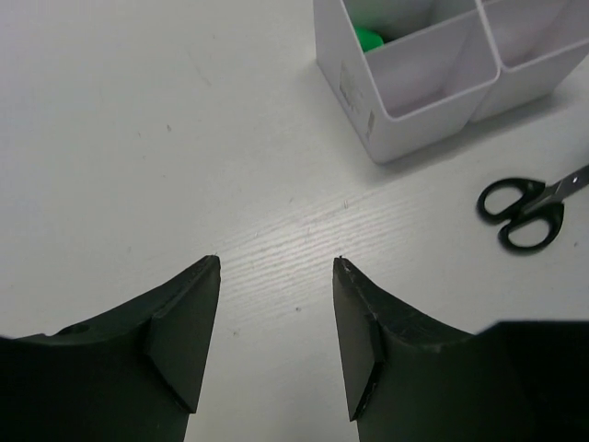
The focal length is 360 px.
Question: The spot at (466, 129) is less than 10 centimeters from camera, true?
Answer: no

Question: What depth does the camera see the spot at (263, 424) at? No need to be exact.
Answer: approx. 27 centimeters

Question: Distance from camera: which is greater, the spot at (412, 237) or the spot at (27, 33)?
Answer: the spot at (27, 33)

Question: From this vantage point, how far off is the spot at (349, 330)? No need to be exact.
Answer: approx. 10 centimeters

Question: For this image, determine the depth of the spot at (66, 84). No need to be exact.
Answer: approx. 39 centimeters

Question: camera to the spot at (133, 295) distance pls
No need to be exact.
Answer: approx. 31 centimeters

